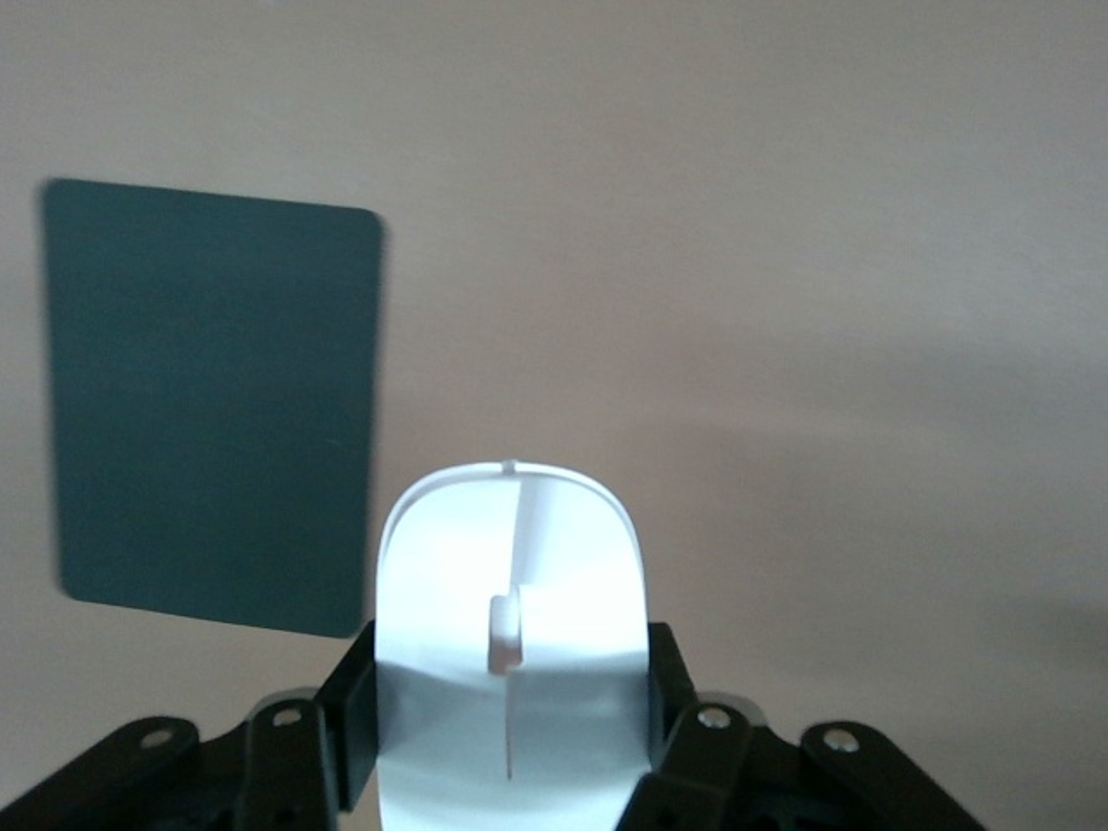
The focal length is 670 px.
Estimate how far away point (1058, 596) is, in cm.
30.7
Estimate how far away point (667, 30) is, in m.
0.272
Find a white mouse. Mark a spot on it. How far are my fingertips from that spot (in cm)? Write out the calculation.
Where the fingertips would meet: at (517, 676), depth ~ 16.4 cm
White mouse: at (513, 658), depth ~ 12.8 cm
Forward = object depth - fingertip depth = 12.8 - 16.4 = -3.6 cm
Right of the fingertips ~ 0.2 cm
Down from the fingertips ~ -1.7 cm
Straight-line distance = sqrt(forward**2 + right**2 + down**2) = sqrt((-3.6)**2 + 0.2**2 + (-1.7)**2) = 4.0 cm
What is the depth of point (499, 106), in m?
0.282
